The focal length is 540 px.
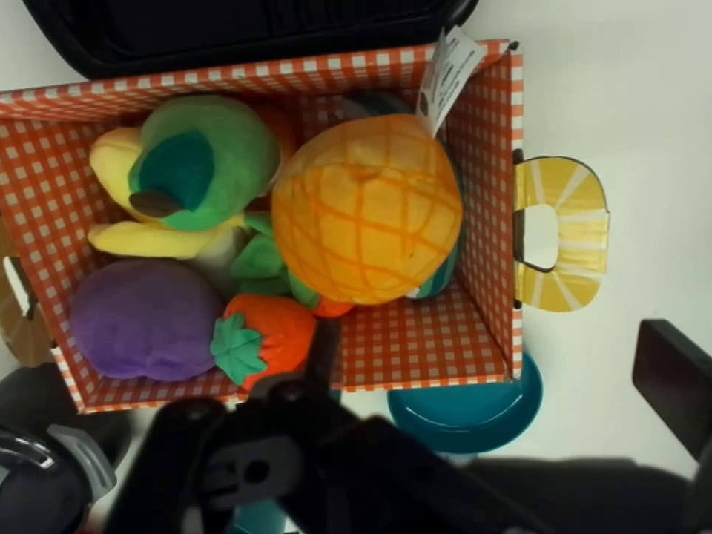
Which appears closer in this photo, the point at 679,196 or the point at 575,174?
the point at 575,174

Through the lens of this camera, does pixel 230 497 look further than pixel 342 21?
No

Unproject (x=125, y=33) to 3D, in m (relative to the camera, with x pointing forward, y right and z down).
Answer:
(0.331, -0.137, -0.139)

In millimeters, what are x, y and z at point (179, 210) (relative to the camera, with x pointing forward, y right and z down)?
(236, -75, -24)

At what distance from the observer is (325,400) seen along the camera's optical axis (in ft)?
0.38

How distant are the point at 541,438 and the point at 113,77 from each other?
1.339 feet

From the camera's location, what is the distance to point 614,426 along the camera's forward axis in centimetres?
43.9

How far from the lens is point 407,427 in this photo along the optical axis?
428 millimetres

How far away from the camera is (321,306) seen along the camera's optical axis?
328 millimetres

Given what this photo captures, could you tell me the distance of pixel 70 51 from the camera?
31.0cm

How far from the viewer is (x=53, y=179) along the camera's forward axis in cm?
30.8

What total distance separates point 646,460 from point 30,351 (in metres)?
0.46

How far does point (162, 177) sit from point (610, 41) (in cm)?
26.5

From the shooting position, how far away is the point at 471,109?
0.971 feet

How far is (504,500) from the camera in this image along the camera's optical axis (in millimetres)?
76

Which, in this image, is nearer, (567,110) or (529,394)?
(567,110)

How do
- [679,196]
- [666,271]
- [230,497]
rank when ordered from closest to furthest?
[230,497], [679,196], [666,271]

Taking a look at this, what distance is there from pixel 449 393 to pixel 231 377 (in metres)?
0.19

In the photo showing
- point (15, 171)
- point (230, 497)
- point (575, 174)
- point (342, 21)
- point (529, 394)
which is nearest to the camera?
point (230, 497)

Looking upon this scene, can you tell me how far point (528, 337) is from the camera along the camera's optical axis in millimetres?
407

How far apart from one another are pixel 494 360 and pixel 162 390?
195 mm

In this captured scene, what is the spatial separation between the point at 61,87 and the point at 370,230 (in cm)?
15.4

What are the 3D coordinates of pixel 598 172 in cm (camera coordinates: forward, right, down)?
(34.9, 15.9, -6.2)
